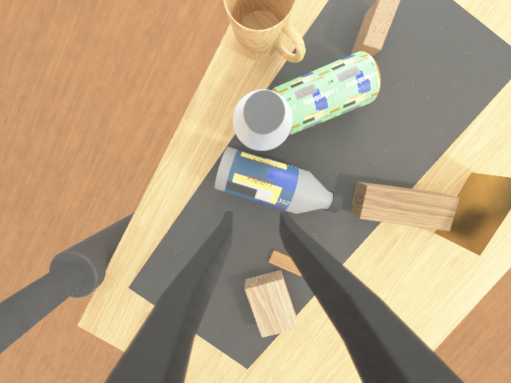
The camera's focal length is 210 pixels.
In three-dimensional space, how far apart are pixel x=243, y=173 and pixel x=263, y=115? 13cm
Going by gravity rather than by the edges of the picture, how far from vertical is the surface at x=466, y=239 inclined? 0°
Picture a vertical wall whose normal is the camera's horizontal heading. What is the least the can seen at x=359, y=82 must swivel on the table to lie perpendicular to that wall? 66°
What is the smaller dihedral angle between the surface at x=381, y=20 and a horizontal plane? 0°
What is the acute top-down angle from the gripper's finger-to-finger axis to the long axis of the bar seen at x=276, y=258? 22°
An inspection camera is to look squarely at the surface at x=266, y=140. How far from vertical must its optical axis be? 66°
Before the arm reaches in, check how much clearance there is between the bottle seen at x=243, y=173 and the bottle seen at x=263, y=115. 1cm
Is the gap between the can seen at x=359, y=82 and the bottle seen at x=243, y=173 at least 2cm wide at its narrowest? yes
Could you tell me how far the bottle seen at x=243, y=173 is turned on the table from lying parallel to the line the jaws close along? 16°
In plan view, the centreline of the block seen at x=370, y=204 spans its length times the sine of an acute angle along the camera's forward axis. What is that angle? 8°
